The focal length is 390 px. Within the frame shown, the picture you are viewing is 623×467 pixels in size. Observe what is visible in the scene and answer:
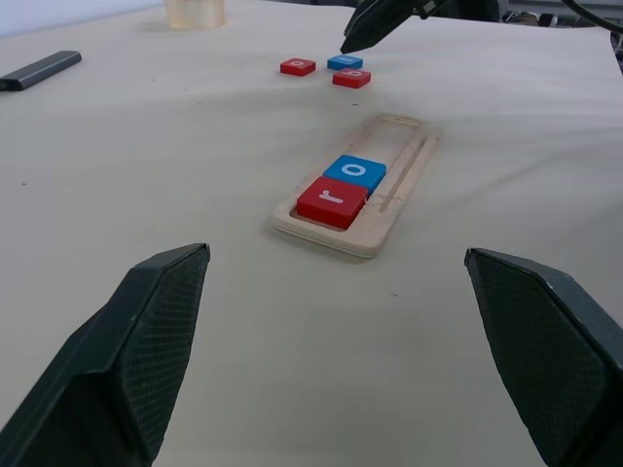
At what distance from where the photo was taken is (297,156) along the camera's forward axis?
0.902 ft

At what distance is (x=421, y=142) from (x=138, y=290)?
0.27 meters

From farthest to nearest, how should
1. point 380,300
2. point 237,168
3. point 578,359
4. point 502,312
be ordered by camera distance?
1. point 237,168
2. point 380,300
3. point 502,312
4. point 578,359

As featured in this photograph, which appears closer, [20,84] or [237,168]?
[237,168]

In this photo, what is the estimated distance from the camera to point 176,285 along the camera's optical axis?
3.09 inches

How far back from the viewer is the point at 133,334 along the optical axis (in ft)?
0.20

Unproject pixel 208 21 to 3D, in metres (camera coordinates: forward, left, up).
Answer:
(0.609, 0.166, 0.344)

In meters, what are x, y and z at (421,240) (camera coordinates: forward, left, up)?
(0.202, -0.057, -0.003)

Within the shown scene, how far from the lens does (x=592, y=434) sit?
60 millimetres

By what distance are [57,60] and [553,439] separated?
20.68 inches

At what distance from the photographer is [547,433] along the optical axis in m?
0.07

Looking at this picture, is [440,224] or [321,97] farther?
[321,97]

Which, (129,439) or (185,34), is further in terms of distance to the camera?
(185,34)

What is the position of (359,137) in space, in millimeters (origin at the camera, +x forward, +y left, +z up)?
(299, -37, 77)

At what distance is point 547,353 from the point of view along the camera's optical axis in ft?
0.22

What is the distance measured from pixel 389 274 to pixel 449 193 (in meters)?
0.09

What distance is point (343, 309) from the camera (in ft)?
0.54

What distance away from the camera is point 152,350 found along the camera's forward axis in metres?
0.07

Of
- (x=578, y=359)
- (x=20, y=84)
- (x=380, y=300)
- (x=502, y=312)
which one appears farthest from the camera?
(x=20, y=84)

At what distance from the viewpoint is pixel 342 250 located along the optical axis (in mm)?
196

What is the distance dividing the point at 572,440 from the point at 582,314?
21 mm

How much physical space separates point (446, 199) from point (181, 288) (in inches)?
7.49
